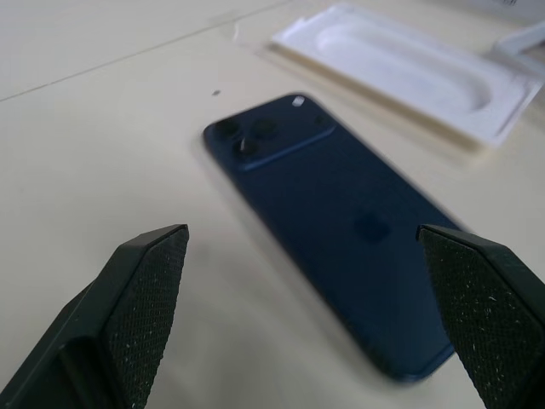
1. Along the viewing direction, how far away is the spot at column 349, row 24?
28.2 centimeters
2. Report the point-to-point distance between the spot at column 505, row 250 and the spot at column 314, row 313.
7.5 centimeters
3. How far does the camera sit from the spot at column 505, row 250?
7.3 centimeters
4. camera to the spot at column 452, row 254 distance pls
8.2 centimeters
